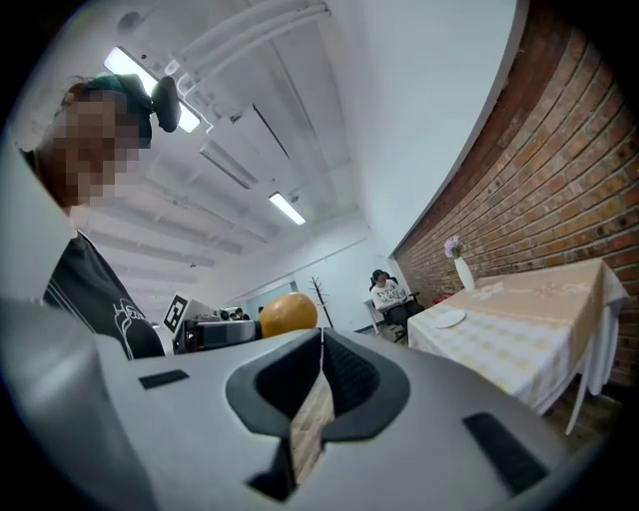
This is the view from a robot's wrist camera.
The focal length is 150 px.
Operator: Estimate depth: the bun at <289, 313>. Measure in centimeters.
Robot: 15.2 cm
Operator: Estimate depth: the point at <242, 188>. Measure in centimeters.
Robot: 248.0 cm
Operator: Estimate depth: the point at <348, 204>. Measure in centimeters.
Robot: 394.2 cm
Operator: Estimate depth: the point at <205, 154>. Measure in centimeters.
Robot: 122.9 cm
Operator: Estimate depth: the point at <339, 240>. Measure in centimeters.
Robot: 405.0 cm
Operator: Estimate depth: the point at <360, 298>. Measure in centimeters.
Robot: 356.1 cm
